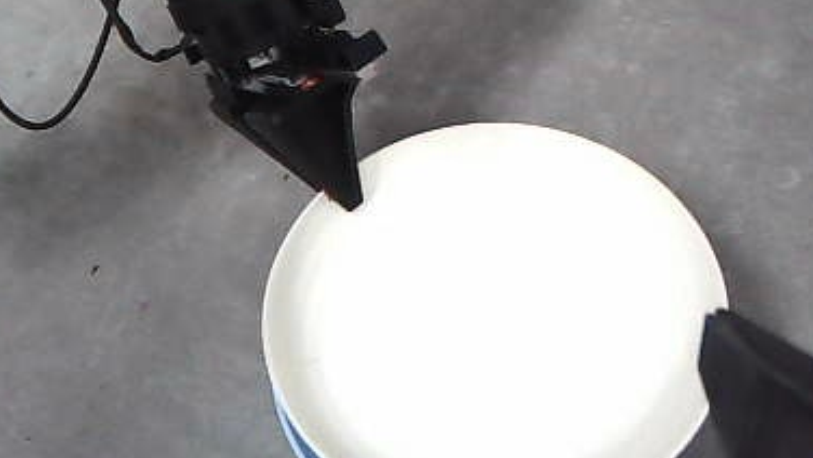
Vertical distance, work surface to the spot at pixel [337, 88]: 12.2 cm
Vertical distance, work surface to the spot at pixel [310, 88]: 12.9 cm
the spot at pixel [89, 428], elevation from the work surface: 0.0 cm
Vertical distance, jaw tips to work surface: 34.1 cm
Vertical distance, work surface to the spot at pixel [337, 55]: 13.5 cm
